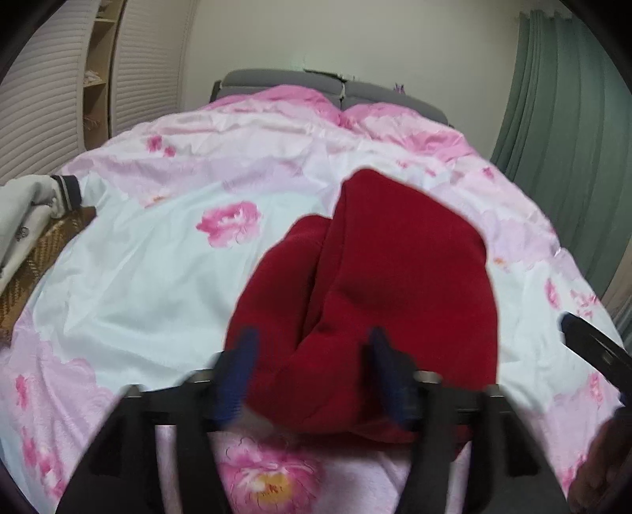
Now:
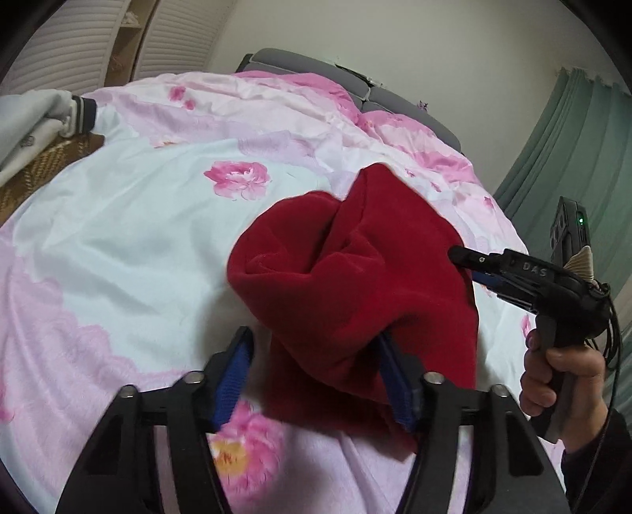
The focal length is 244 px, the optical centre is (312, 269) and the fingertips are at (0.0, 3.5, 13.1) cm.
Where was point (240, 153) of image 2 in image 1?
[227, 194]
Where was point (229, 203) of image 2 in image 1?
[226, 252]
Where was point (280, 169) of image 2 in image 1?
[269, 201]
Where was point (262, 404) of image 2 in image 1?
[295, 436]
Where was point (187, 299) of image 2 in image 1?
[208, 355]
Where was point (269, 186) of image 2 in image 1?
[262, 222]
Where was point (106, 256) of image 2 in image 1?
[124, 329]
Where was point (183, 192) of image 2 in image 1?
[180, 251]
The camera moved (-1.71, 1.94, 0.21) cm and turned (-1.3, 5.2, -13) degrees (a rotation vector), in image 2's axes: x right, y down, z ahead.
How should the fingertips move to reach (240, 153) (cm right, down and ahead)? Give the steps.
In image 1: (227, 194)
Lens distortion: too large to triangulate
Depth ≈ 26.5 cm
Right of the camera ≈ -8.8 cm
Down from the camera ≈ -14.2 cm
Offset = (right, down, depth) − fingertips = (-8.8, -14.2, 26.5) − (0.0, 3.5, 13.1) = (-8.8, -17.7, 13.4) cm
Would closing now pinch that exact spot? no
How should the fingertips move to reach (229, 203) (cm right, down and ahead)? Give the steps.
In image 1: (226, 252)
Lens distortion: too large to triangulate
Depth ≈ 20.8 cm
Right of the camera ≈ -7.6 cm
Down from the camera ≈ -6.0 cm
Offset = (right, down, depth) − fingertips = (-7.6, -6.0, 20.8) − (0.0, 3.5, 13.1) = (-7.6, -9.5, 7.7) cm
Would closing now pinch that exact spot? no
